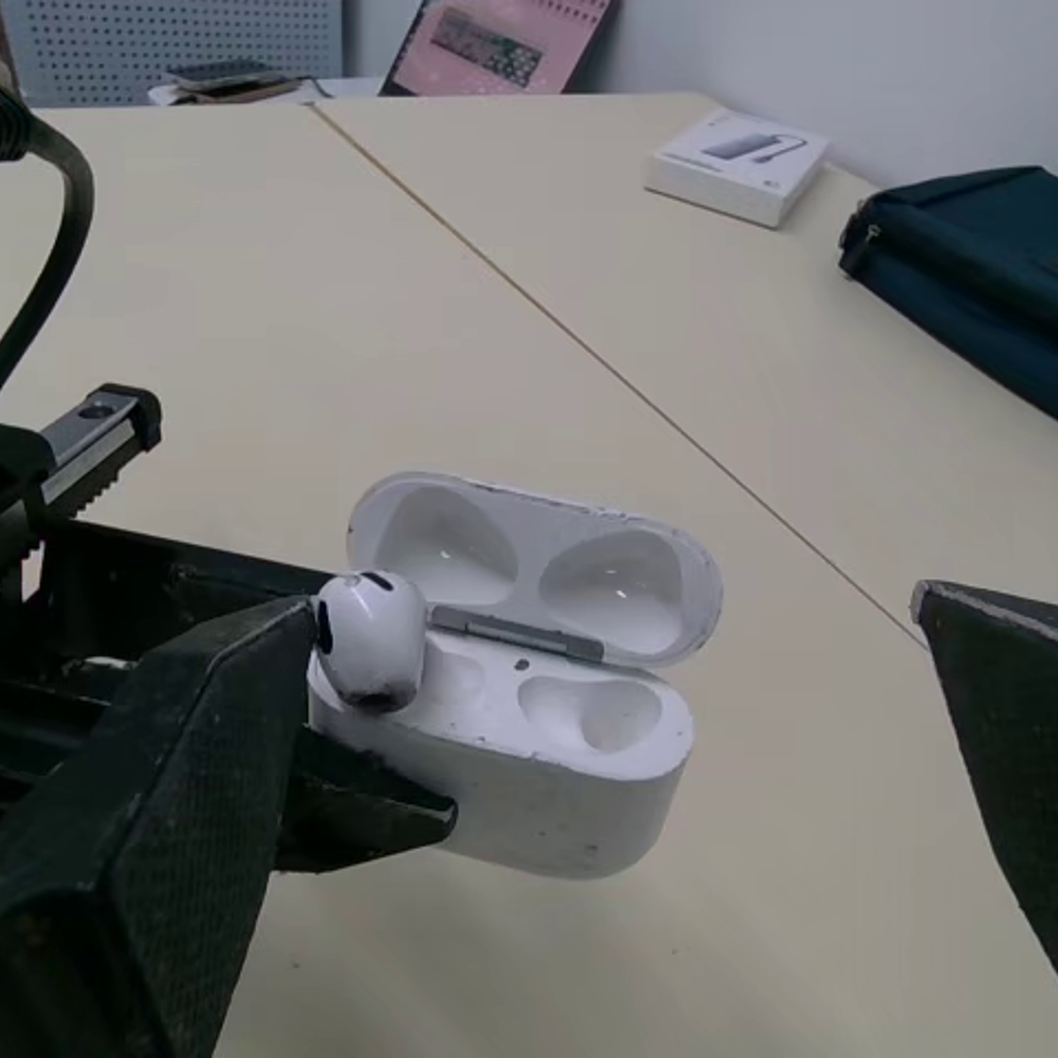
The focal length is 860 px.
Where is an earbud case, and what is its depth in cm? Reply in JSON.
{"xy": [541, 721], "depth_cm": 11.4}
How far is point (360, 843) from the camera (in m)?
0.11
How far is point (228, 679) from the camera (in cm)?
7.5
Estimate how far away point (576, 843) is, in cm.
11.4
